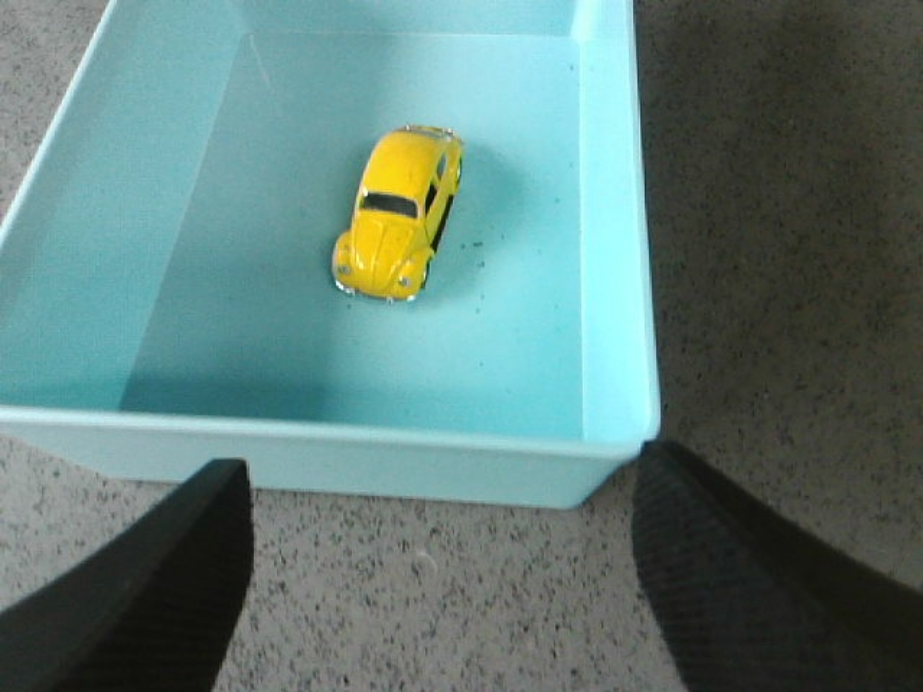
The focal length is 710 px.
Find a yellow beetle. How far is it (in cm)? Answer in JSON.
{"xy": [408, 188], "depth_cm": 34.0}
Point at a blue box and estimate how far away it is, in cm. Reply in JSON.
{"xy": [180, 332], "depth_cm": 35.0}
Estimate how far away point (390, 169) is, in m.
0.344
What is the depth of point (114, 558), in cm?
8.2
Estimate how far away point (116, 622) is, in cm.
7.0
